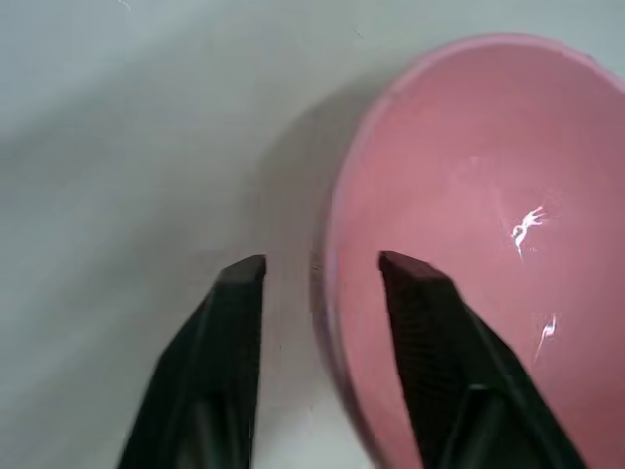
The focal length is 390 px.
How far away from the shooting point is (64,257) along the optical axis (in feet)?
0.391

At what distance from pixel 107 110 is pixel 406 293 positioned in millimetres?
114

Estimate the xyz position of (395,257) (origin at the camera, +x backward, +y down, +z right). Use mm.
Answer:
(-94, 6, 22)

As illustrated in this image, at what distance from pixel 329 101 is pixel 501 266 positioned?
0.091 metres

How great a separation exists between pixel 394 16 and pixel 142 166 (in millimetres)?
120

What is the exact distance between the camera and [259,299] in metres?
0.083

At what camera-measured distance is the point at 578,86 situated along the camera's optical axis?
11.0cm

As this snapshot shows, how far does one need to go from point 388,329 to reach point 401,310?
25 mm

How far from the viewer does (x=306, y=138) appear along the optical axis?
0.472 ft

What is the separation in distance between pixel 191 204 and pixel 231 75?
51 mm

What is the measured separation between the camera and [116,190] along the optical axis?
0.414 feet

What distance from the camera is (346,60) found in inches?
6.02

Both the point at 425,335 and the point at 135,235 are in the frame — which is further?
the point at 135,235

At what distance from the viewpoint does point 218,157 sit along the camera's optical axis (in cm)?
13.6

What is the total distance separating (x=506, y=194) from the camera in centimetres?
14.6

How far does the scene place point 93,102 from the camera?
12.8 cm

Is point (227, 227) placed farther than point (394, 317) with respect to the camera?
Yes

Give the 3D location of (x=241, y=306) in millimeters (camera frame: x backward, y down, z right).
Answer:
(-71, 13, -12)

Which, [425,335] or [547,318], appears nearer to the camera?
[425,335]

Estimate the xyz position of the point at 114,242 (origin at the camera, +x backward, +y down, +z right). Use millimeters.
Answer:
(-123, 3, -62)

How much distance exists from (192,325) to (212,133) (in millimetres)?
88
